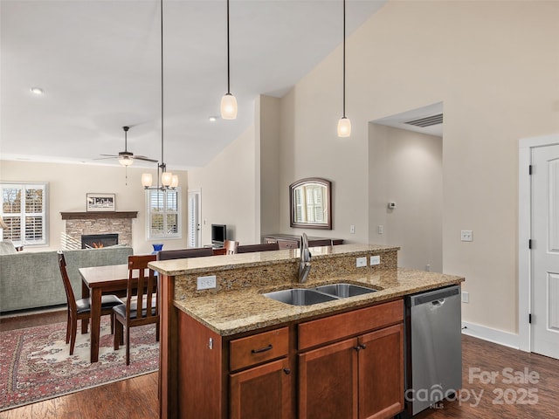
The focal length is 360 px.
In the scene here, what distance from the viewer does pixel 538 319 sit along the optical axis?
3445 mm

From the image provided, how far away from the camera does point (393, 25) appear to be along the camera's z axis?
470 centimetres

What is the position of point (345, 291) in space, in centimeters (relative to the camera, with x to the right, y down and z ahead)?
(47, 59, 261)

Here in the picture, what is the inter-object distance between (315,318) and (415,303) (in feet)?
2.67

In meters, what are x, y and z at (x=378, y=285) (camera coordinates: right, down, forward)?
(0.66, 0.51, 2.43)

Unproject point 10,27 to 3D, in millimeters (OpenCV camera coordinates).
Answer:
(-2923, -1976, 3936)

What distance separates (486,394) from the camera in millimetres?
2703

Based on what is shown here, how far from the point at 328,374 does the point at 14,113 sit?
6.47m

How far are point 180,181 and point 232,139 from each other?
366 centimetres

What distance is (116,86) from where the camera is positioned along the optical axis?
17.7ft

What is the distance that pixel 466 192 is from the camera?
3.98 meters

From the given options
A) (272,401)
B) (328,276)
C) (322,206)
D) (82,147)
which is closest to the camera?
(272,401)

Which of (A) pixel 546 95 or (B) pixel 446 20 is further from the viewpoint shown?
(B) pixel 446 20

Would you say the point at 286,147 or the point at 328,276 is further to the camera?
the point at 286,147

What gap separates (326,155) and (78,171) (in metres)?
7.30

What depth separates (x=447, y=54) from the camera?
4.12m

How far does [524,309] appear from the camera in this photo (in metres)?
3.53

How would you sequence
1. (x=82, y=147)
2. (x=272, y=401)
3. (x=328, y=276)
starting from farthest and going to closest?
1. (x=82, y=147)
2. (x=328, y=276)
3. (x=272, y=401)

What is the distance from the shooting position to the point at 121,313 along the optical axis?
3.21 m

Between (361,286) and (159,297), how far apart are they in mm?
1381

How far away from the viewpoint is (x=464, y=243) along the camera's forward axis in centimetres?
402

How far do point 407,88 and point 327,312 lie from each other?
364cm

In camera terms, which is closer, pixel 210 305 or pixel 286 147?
pixel 210 305
